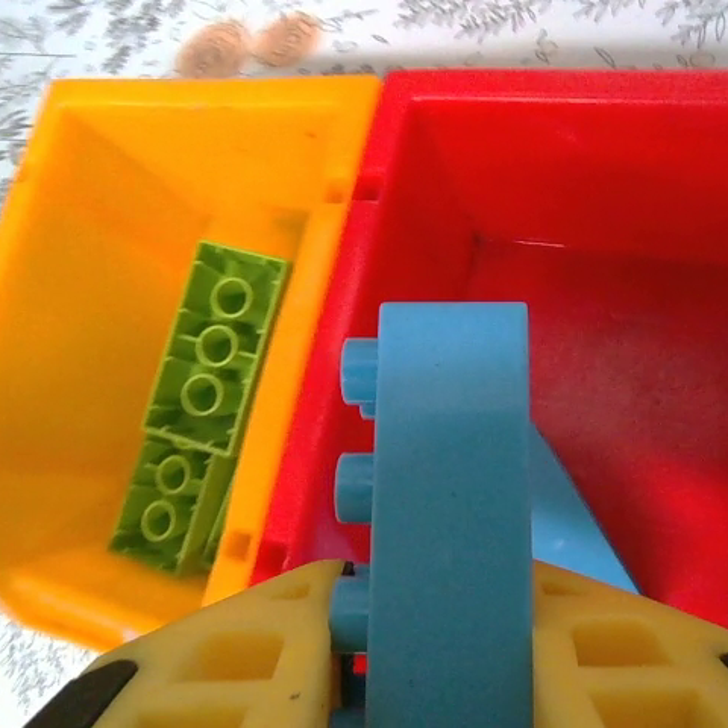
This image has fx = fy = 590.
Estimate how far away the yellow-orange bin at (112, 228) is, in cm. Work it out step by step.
Physical size ~ 18.2 cm
Opposite edges: (51, 634), (198, 82)
Size in pixels = sqrt((198 - 51)**2 + (634 - 82)**2) = 571 px
Distance from the camera = focal length * physical size / size in pixels = 590 * 18.2 / 571 = 18.8 cm
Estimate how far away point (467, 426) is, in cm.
7.4
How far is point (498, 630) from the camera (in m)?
0.068
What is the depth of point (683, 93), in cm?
12.9
